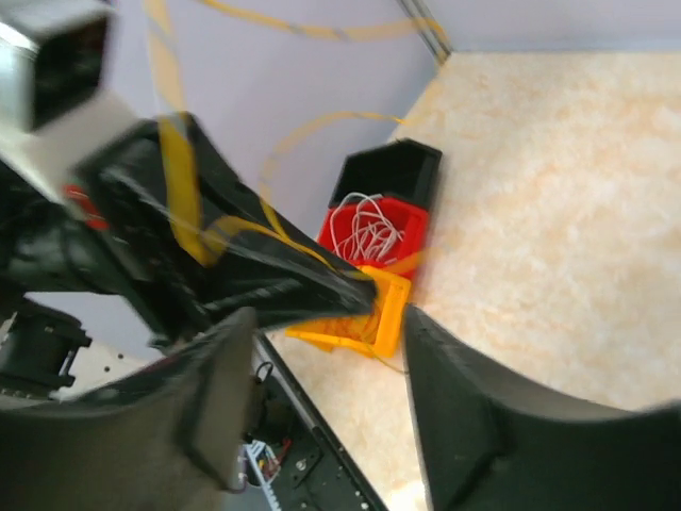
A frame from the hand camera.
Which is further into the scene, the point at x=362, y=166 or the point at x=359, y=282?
That would be the point at x=362, y=166.
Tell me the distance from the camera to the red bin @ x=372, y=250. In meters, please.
About 0.713 m.
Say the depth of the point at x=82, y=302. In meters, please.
I'd say 0.747 m.
